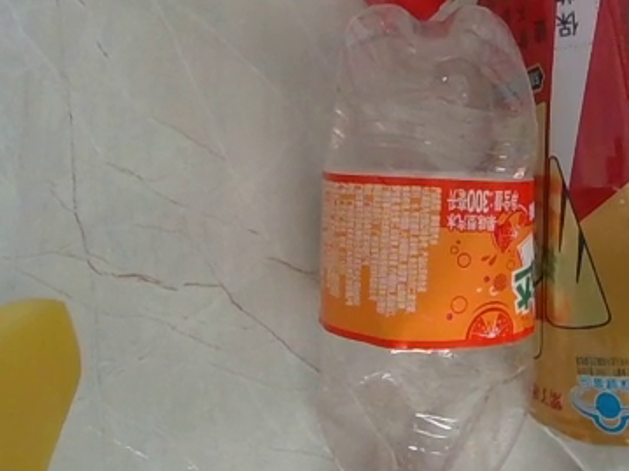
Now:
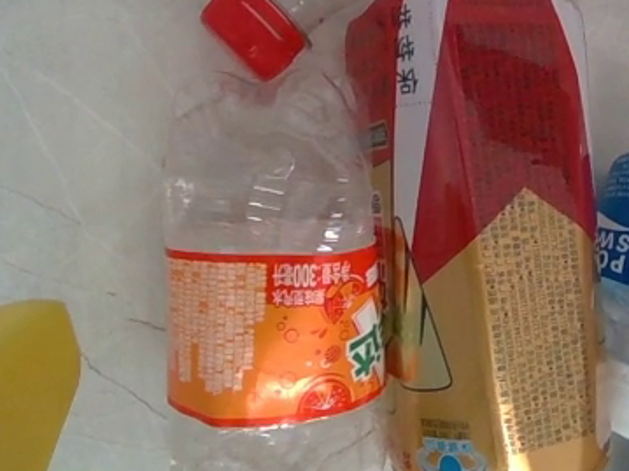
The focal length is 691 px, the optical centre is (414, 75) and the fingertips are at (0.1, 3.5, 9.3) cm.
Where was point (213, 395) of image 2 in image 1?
[386, 316]
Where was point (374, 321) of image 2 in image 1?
[532, 257]
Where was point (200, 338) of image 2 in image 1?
[372, 260]
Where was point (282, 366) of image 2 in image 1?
[454, 291]
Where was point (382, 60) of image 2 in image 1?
[536, 7]
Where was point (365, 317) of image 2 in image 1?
[526, 251]
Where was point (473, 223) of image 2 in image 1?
out of view
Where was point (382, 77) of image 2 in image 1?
[535, 24]
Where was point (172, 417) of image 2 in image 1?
[319, 352]
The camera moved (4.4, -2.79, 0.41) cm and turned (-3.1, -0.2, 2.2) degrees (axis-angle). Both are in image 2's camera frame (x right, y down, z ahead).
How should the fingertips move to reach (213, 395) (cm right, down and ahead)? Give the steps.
In image 1: (386, 316)
Lens distortion: small
Without the rotation = (386, 316) rotated by (3.1, 0.2, -2.2) degrees = (397, 276)
Disparity in x = 397 - 213 = 184 px
Pixels from centre = 397 - 414 = -17 px
Depth = (focal length × move right - pixels from centre × move ahead) / disparity = (691 × 4.4 - (-17) × 0.41) / 184 = (3040.4 - (-6.97)) / 184 = 3047.37 / 184 = 16.6 cm
Right of the camera = (x - centre x) × depth / focal length = (213 - 414) × 16.6 / 691 = -4.8 cm
Down from the camera = (y - centre y) × depth / focal length = (395 - 75) × 16.6 / 691 = 7.7 cm
Offset = (right, down, depth) - fingertips = (-4.8, 7.7, 16.6) - (0.1, 3.5, 9.3) = (-4.9, 4.2, 7.3) cm
Would the fingertips close on that exact spot? no
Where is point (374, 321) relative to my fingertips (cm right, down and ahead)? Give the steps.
In image 1: (532, 257)
Lens distortion: small
Without the rotation = (532, 257) rotated by (3.1, 0.2, -2.2) degrees = (539, 213)
Disparity in x = 539 - 374 = 165 px
Pixels from centre = 539 - 414 = 125 px
Depth = (focal length × move right - pixels from centre × move ahead) / disparity = (691 × 4.4 - 125 × 0.41) / 165 = (3040.4 - 51.25) / 165 = 2989.15 / 165 = 18.1 cm
Right of the camera = (x - centre x) × depth / focal length = (374 - 414) × 18.1 / 691 = -1.0 cm
Down from the camera = (y - centre y) × depth / focal length = (321 - 75) × 18.1 / 691 = 6.4 cm
Offset = (right, down, depth) - fingertips = (-1.0, 6.4, 18.1) - (0.1, 3.5, 9.3) = (-1.1, 2.9, 8.8) cm
Would the fingertips close on that exact spot? no
